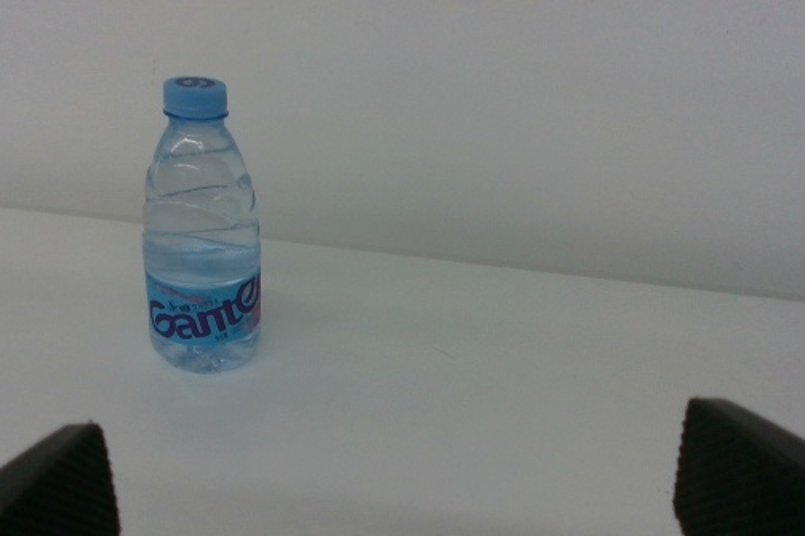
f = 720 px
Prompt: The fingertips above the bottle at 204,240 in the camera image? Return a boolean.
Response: false

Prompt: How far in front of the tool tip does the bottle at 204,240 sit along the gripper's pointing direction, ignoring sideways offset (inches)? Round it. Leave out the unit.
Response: 11

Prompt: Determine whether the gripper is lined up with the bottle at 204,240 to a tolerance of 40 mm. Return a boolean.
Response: false

